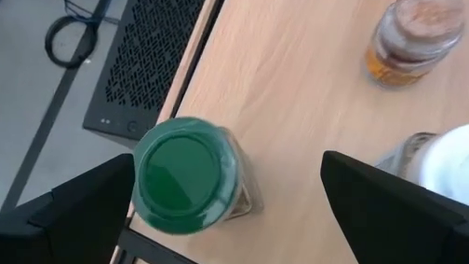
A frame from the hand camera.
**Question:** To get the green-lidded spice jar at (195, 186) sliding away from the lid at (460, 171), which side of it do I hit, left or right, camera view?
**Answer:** right

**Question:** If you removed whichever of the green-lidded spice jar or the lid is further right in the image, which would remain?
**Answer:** the green-lidded spice jar

